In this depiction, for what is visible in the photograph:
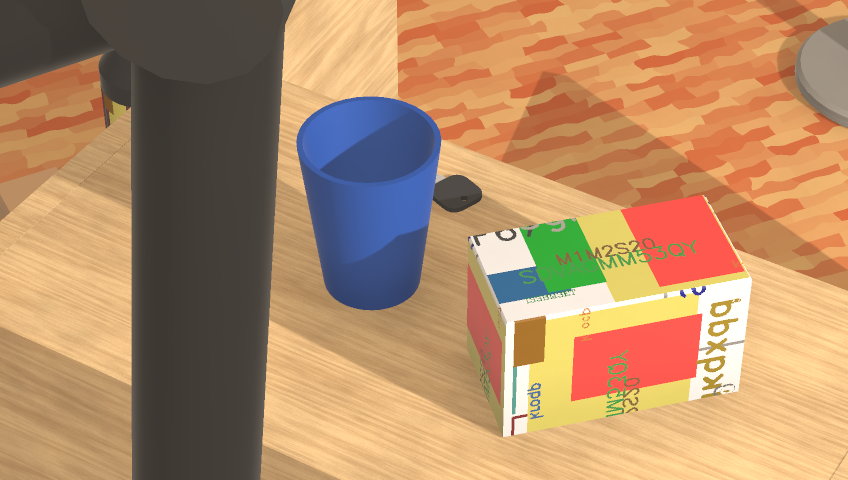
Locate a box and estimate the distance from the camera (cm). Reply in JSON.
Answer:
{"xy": [606, 314], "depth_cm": 104.6}

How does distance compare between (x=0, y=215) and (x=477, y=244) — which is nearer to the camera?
(x=477, y=244)

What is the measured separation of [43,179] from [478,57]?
35.2 centimetres

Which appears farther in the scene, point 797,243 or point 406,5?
point 406,5

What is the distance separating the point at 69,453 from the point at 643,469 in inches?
12.07

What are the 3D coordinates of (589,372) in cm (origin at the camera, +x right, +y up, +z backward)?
(7.8, -6.2, -106.8)

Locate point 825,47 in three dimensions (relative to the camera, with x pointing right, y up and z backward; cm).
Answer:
(29.3, 14.1, -166.4)

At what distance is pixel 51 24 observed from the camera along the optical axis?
2.380ft

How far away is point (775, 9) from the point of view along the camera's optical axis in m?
1.72

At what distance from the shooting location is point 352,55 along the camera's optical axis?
1.50 m

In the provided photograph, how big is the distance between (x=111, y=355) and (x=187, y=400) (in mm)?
298

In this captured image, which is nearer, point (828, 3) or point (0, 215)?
point (0, 215)

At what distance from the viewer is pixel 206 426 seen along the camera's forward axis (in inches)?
33.25

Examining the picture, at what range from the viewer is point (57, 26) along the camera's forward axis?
72.5cm

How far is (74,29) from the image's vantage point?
726 mm

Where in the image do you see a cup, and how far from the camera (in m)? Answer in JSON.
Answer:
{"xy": [370, 217], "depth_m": 1.098}

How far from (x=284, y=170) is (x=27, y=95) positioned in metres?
0.47

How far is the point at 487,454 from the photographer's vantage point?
107.4 centimetres

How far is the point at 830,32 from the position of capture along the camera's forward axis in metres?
1.68
